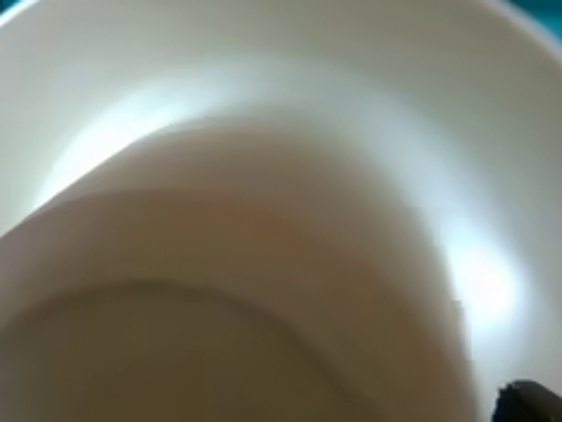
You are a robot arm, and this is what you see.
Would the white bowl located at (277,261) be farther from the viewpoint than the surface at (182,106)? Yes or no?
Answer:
No
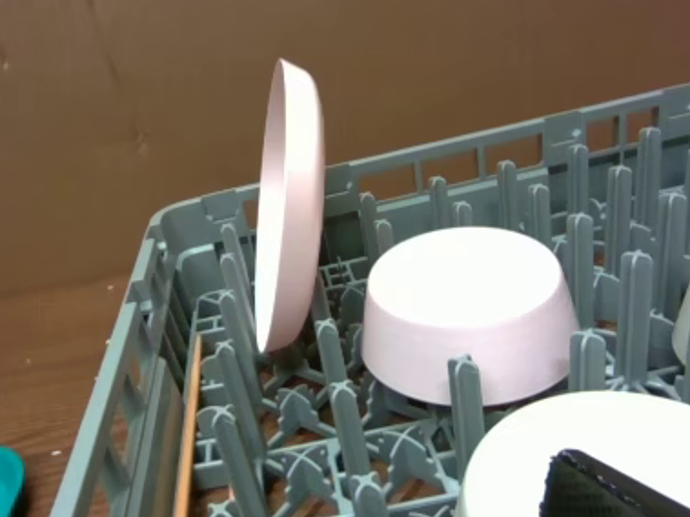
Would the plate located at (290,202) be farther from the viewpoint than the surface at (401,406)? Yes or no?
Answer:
No
